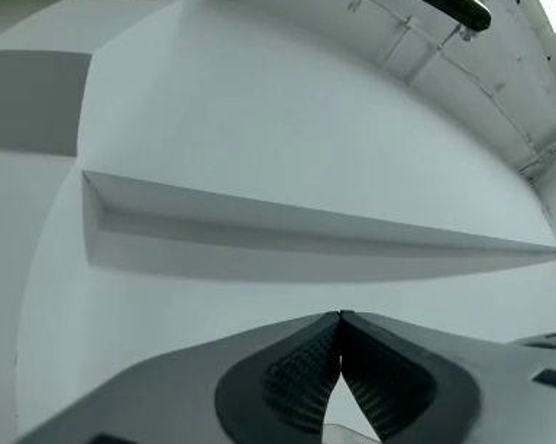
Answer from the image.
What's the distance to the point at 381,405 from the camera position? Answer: 67 millimetres
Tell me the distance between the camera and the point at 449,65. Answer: 1245 millimetres
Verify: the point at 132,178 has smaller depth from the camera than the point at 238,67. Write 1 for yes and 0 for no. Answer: 1
